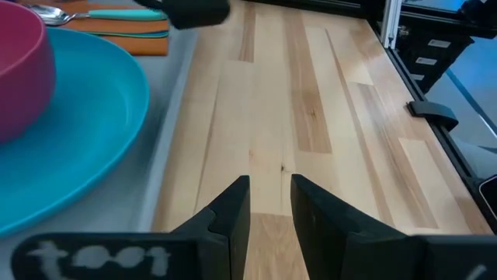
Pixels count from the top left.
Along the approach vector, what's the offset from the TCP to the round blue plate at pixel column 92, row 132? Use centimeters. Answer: 13.1 centimeters
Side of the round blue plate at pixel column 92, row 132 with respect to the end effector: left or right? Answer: Left
